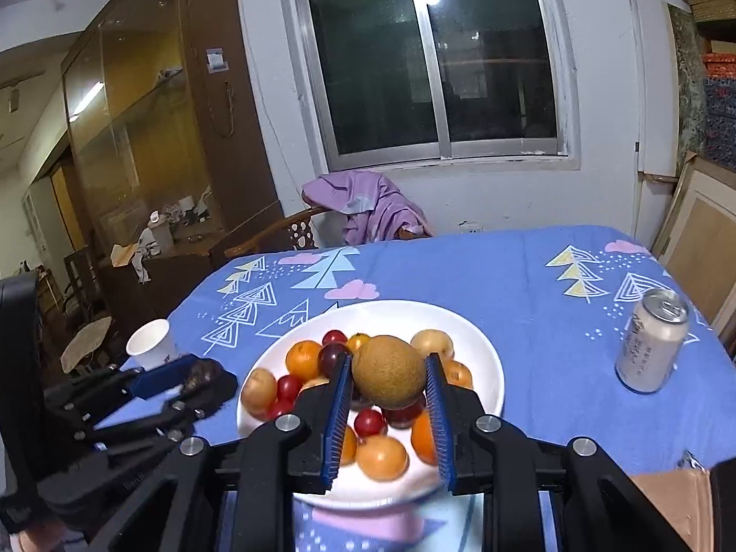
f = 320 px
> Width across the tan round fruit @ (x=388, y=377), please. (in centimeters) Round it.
3 centimeters
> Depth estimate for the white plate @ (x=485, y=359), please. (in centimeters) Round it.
29 centimeters
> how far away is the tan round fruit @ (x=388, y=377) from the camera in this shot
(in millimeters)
108 millimeters
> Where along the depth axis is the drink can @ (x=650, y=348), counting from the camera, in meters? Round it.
0.21 meters
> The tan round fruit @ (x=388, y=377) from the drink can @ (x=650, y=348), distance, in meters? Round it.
0.25 meters
